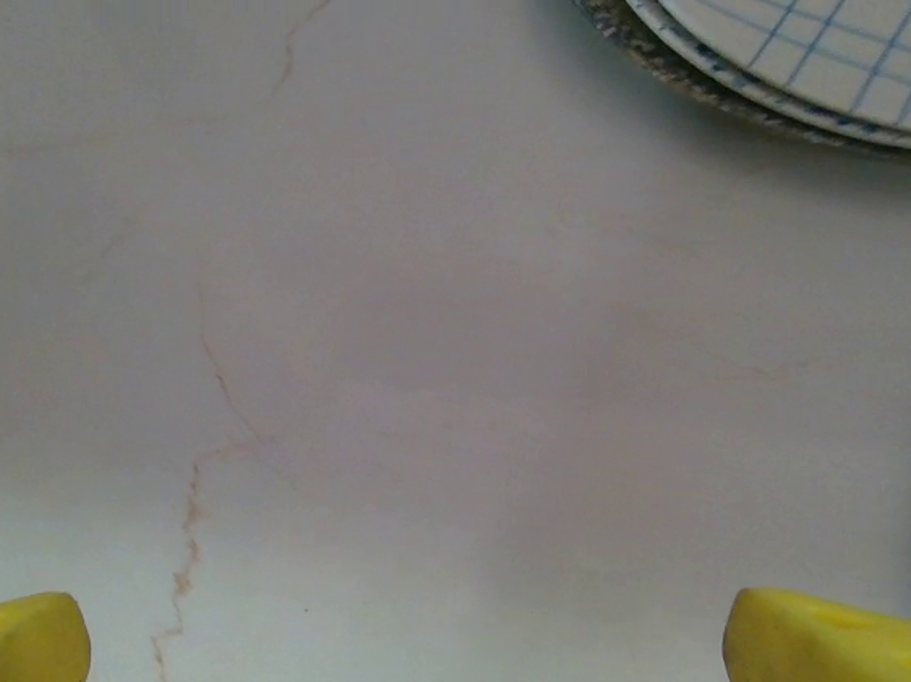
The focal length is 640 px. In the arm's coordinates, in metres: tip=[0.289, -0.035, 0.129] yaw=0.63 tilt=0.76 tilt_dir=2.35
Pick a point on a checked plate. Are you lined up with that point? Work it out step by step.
Checked plate: at (814, 41)
Spot straight below the gripper: (452, 603)
Error right in the image ≈ 0.123 m
Error up in the image ≈ 0.169 m
Image right, in the arm's axes = (cos(yaw), sin(yaw)) = (cos(0.63), sin(0.63)) = (0.808, 0.589)
Image up, in the arm's axes = (-sin(yaw), cos(yaw)) = (-0.589, 0.808)
Move = error right × image right + error up × image up = 0.123 × (0.808, 0.589) + 0.169 × (-0.589, 0.808) = (0.000, 0.209) m
New position = tip + move = (0.289, -0.035) + (0.000, 0.209) = (0.289, 0.174) m
Distance to move = √(0.000² + 0.209²) = 0.209 m
Lined up (within 0.02 m)? 0.209 ≥ 0.02, so no
